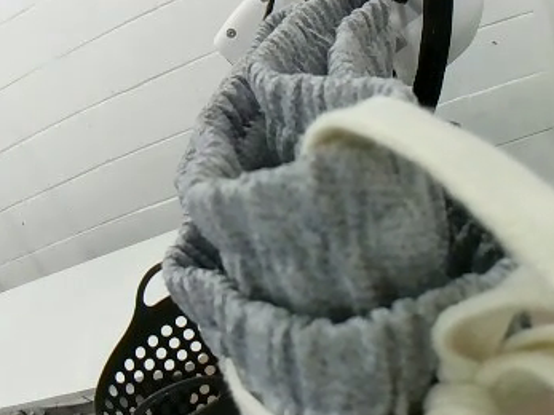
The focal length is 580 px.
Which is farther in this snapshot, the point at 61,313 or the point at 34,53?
the point at 34,53

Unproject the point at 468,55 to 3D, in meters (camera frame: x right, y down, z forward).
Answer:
(0.527, -0.433, 1.515)

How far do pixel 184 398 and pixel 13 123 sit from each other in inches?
52.44

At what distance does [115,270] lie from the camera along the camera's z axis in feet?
4.472

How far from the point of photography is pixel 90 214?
179.9 centimetres

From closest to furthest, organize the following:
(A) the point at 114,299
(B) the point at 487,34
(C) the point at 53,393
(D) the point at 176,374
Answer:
(D) the point at 176,374 < (C) the point at 53,393 < (A) the point at 114,299 < (B) the point at 487,34

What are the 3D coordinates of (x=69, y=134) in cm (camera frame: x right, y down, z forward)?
(-64.0, -22.8, 169.8)

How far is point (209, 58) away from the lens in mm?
1585

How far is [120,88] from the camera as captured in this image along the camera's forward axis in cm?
163.2

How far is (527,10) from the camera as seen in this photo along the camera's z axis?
4.747 ft

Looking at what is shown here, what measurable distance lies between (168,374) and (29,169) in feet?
4.252

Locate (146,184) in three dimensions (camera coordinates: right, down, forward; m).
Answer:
(-0.402, -0.073, 1.744)

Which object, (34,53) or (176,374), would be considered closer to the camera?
(176,374)

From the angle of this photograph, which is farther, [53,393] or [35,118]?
[35,118]

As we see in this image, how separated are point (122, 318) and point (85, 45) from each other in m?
0.865

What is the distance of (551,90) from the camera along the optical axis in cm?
153.3

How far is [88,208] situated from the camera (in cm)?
178.9

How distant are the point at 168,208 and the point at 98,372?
82.5cm

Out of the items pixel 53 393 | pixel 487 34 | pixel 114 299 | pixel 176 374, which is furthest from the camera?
pixel 487 34

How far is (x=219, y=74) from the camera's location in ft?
5.256

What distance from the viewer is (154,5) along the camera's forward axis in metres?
1.535

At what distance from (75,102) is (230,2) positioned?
55.0 cm

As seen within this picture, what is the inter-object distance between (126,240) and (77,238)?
0.580 ft
